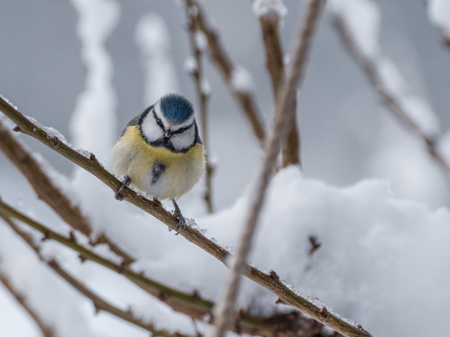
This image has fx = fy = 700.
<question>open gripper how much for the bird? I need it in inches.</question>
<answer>2.2 inches or so.</answer>
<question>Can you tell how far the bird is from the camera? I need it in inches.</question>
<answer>16.6 inches, roughly.</answer>
